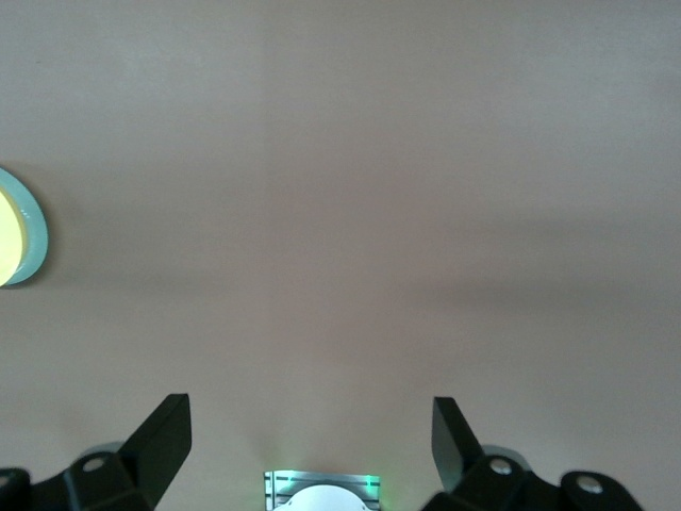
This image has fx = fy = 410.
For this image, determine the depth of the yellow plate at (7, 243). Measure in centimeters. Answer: Maybe 53.2 centimeters.
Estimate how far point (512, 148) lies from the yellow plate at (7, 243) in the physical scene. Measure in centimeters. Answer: Estimated: 65.9 centimeters.
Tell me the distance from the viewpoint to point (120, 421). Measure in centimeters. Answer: Maybe 66.6 centimeters.
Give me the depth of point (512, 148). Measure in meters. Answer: Approximately 0.511 meters.
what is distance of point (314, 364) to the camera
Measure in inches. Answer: 24.3 inches from the camera.
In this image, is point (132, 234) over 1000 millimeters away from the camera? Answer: No.
